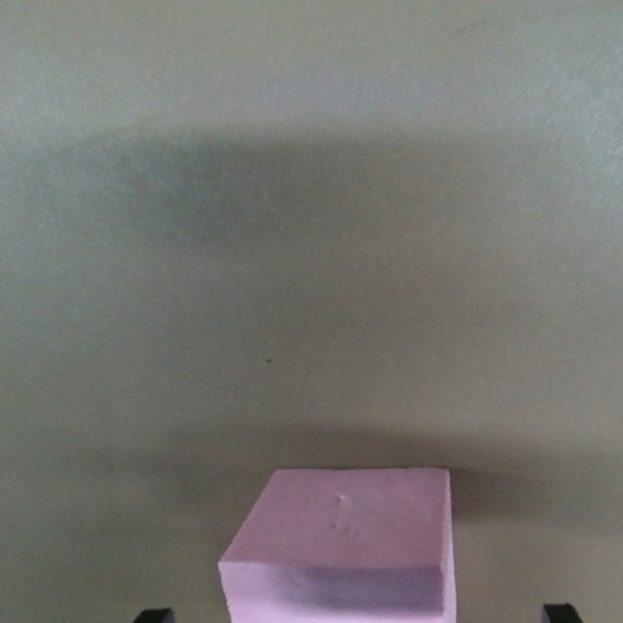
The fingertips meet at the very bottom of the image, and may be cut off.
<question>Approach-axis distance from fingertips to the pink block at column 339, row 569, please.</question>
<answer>0.5 cm</answer>
